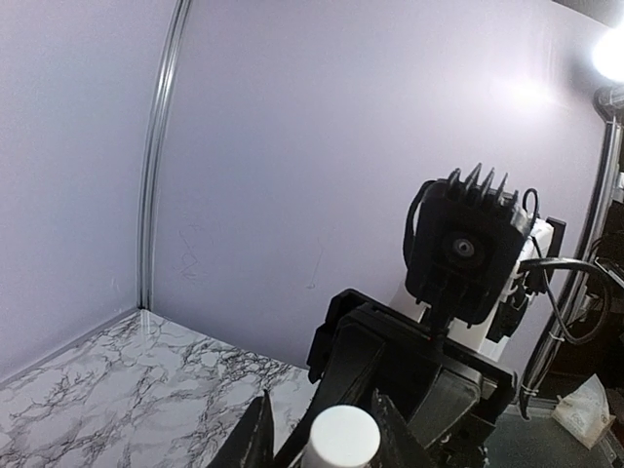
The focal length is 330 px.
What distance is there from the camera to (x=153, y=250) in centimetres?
79.8

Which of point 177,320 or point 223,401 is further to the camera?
point 177,320

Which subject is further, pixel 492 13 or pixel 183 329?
pixel 183 329

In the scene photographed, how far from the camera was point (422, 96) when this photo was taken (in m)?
0.581

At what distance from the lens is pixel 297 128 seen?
65.2cm

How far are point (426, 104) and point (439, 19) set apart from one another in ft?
0.637

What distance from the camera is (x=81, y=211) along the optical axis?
568 mm

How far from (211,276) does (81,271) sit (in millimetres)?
314

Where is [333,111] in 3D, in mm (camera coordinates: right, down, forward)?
(32, -259, 629)

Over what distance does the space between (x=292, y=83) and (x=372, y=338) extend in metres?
0.627

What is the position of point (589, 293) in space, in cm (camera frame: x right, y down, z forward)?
(59.2, 11.6, 54.5)

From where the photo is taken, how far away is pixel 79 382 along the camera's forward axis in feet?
1.512

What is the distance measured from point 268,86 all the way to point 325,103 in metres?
0.133

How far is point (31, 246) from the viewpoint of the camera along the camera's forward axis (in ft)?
1.496

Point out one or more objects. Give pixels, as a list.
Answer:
- harsh lamp (611, 54)

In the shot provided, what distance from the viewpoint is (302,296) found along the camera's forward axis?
2.363 ft

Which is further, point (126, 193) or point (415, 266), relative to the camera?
point (126, 193)

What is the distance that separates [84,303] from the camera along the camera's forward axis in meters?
0.613
